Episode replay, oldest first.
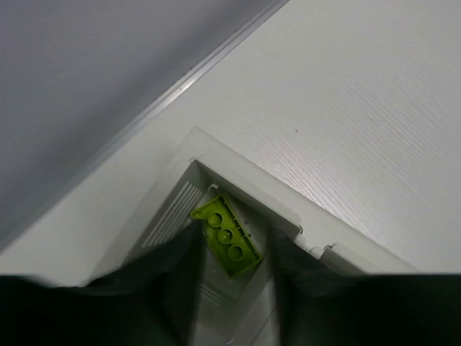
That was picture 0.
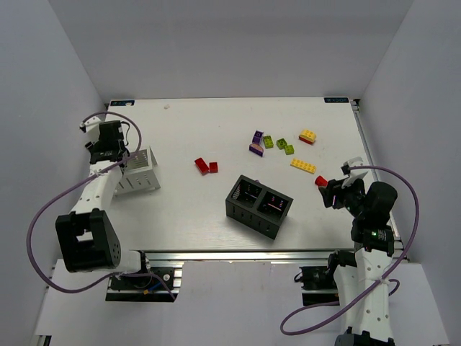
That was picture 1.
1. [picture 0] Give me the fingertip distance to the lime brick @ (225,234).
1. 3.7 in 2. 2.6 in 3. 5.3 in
1
